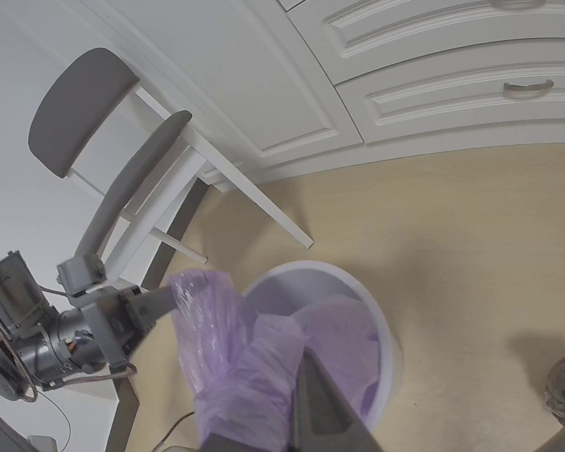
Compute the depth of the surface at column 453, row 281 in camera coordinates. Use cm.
About 33.8 cm.

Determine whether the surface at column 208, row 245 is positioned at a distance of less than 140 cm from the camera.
Yes.

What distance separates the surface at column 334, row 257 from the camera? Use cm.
About 53.3 cm.

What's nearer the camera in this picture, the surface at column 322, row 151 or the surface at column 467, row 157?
The surface at column 467, row 157.

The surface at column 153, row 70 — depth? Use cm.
About 52.5 cm.

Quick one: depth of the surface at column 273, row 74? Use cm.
About 46.3 cm.

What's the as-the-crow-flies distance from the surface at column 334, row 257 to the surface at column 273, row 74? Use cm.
About 46.2 cm.

